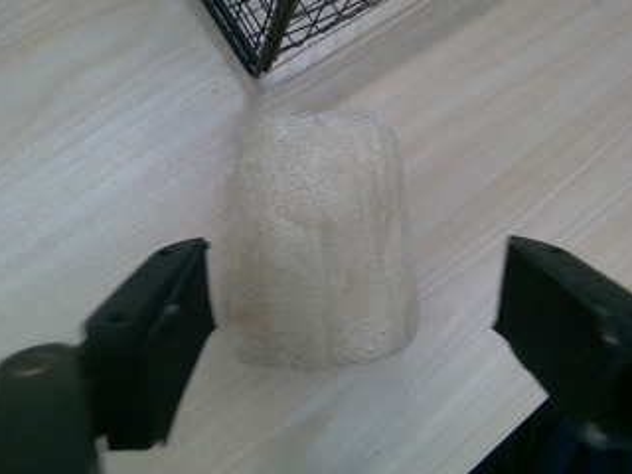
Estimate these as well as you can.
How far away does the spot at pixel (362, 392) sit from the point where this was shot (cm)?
19.3 centimetres.
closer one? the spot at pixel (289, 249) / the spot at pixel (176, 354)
The spot at pixel (176, 354).
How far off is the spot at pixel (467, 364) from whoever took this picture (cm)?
20.7 centimetres.
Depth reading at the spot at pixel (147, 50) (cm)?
16.8 centimetres.
